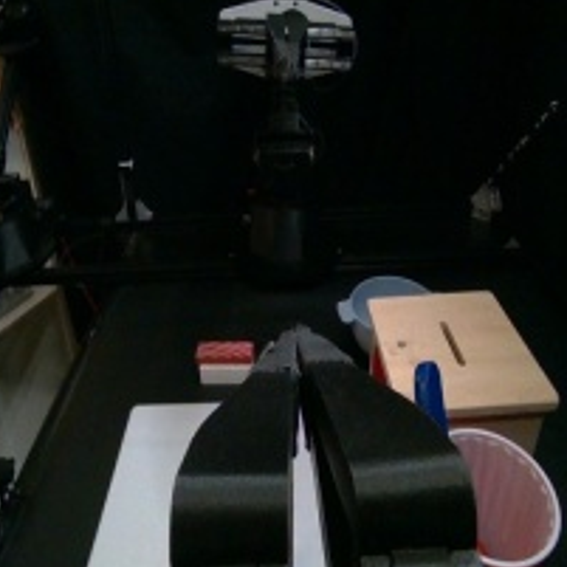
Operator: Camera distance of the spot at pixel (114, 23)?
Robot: It's about 84.3 cm away.
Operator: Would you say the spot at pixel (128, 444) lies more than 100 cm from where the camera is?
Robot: no
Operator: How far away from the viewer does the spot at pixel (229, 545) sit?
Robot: Close to 6.9 cm.
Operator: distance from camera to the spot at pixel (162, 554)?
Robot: Close to 41.6 cm.
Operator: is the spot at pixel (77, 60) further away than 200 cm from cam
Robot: no
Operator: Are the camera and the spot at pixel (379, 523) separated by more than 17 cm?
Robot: no
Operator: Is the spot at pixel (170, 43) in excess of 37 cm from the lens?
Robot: yes
